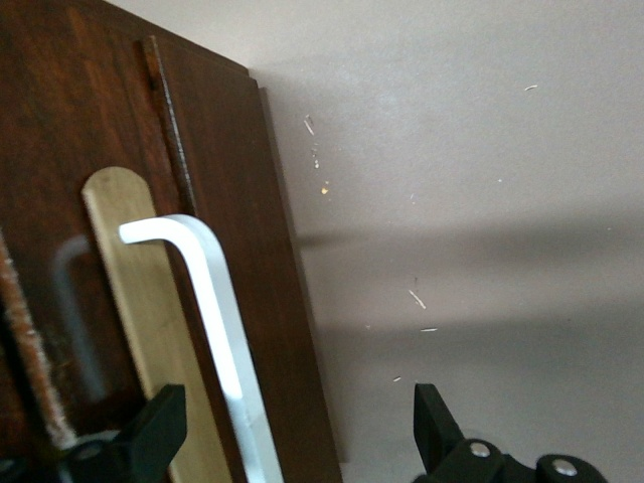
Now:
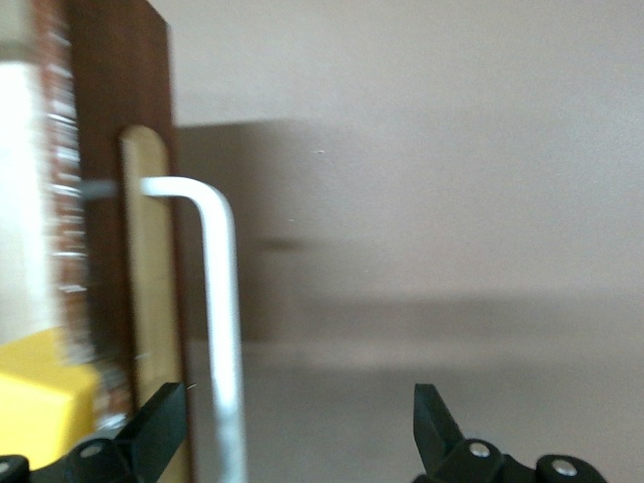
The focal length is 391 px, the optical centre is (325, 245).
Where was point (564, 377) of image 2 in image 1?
out of view
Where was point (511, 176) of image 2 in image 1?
out of view
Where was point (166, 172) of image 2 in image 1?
moved
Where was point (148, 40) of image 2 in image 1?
moved
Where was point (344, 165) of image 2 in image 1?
[572, 93]
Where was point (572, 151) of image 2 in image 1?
out of view
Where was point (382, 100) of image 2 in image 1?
out of view
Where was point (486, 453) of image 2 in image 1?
on the gripper
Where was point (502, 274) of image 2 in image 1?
out of view
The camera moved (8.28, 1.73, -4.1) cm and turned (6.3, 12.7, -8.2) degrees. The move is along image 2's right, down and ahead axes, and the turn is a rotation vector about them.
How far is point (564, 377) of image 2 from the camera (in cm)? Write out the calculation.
Same point in image 1: out of view, so can't triangulate
Depth ≈ 29.2 cm
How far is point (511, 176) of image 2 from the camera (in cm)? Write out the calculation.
Same point in image 1: out of view, so can't triangulate
Depth ≈ 28.3 cm
